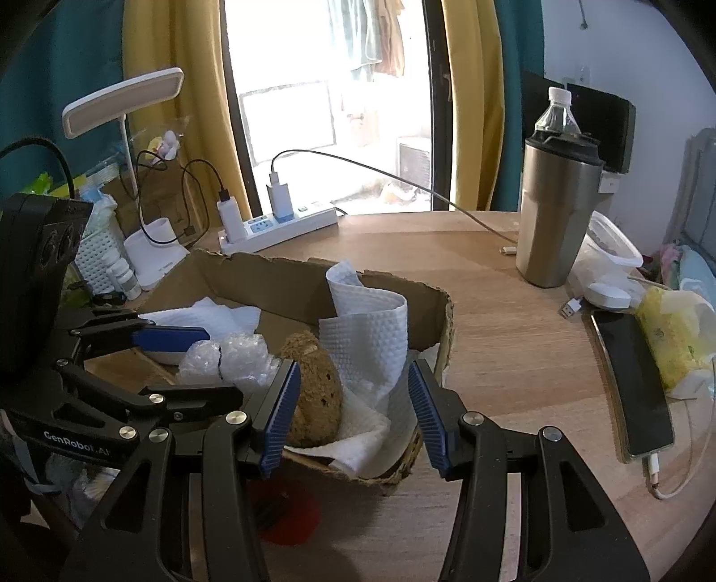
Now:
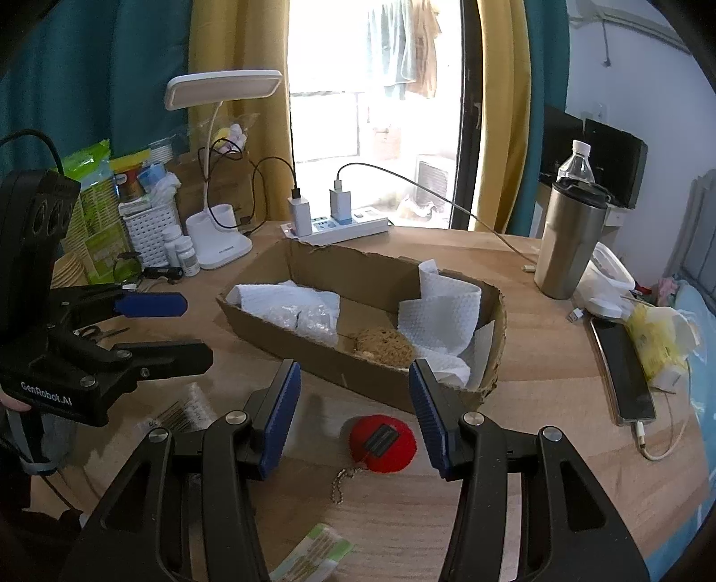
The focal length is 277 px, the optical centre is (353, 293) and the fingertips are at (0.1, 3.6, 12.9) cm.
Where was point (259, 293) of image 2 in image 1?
[157, 322]
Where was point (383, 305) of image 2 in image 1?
[307, 318]
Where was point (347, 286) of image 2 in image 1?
[265, 298]
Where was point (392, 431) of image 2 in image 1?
[275, 507]
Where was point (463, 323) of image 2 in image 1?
[383, 354]
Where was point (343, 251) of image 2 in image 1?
[247, 259]
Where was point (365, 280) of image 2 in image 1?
[282, 290]
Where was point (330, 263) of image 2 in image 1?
[241, 274]
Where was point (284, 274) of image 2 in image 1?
[202, 291]
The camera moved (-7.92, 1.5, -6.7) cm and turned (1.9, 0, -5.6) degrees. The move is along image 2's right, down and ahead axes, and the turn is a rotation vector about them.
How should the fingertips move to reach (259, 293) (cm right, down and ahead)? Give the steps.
In image 1: (157, 322)
Lens distortion: too large to triangulate
Depth: about 26.2 cm
Right of the camera: about -9.3 cm
Down from the camera: about 0.0 cm
From the fingertips = (right, down, depth) - fingertips = (-9.3, 0.0, 26.2) - (0.1, 3.6, 12.9) = (-9.4, -3.6, 13.3) cm
Between the fingers? no
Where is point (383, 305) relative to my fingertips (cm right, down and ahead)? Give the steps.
In image 1: (307, 318)
Lens distortion: small
With the camera's turn undone = (307, 318) rotated by (-1.9, 0, 5.6) degrees = (304, 323)
Parallax in x = 304 - 383 = -79 px
Pixels from centre = 304 - 353 = -49 px
Depth = (focal length * move right - pixels from centre * move ahead) / parallax = (277 * (-7.92) - (-49) * (-6.7)) / (-79) = (-2193.84 - 328.3) / (-79) = -2522.14 / (-79) = 31.9 cm
Right of the camera = (x - centre x) * depth / focal length = (383 - 353) * 31.9 / 277 = 3.5 cm
Down from the camera = (y - centre y) * depth / focal length = (305 - 293) * 31.9 / 277 = 1.4 cm
From the fingertips = (right, down, depth) - fingertips = (3.5, 1.4, 31.9) - (0.1, 3.6, 12.9) = (3.4, -2.2, 19.0) cm
Between the fingers? no
